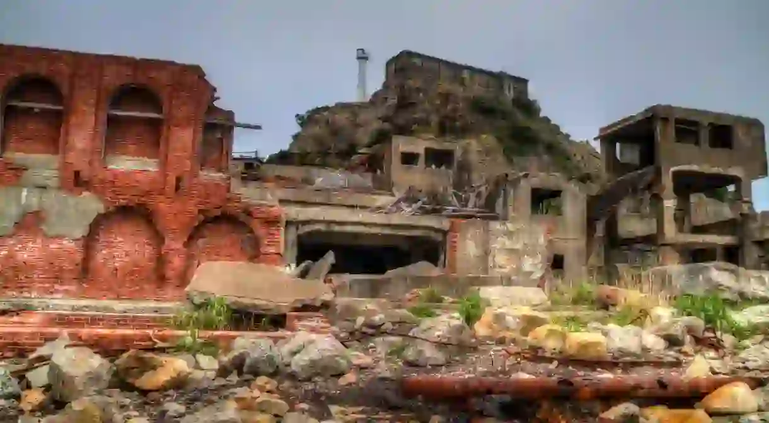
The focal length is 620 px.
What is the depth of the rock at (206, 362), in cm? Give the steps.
Edges: (195, 360), (219, 365)
Physical size ≈ 25.1 cm
Size in the image = √((219 - 195)² + (365 - 360)²) = 25 px
Distance = focal length × physical size / size in the image = 620 × 25.1 / 25 = 622.5 cm
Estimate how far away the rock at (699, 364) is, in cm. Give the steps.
Edges: (684, 372), (711, 372)
Physical size ≈ 29.6 cm
Size in the image = 711 - 684 = 27 px
Distance = focal length × physical size / size in the image = 620 × 29.6 / 27 = 679.7 cm
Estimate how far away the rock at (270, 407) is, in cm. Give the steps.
Edges: (255, 400), (288, 409)
Physical size ≈ 29.7 cm
Size in the image = √((288 - 255)² + (409 - 400)²) = 34 px
Distance = focal length × physical size / size in the image = 620 × 29.7 / 34 = 541.6 cm
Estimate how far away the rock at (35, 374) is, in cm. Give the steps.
Edges: (25, 375), (48, 375)
Physical size ≈ 22.0 cm
Size in the image = 48 - 25 = 23 px
Distance = focal length × physical size / size in the image = 620 × 22.0 / 23 = 593.0 cm
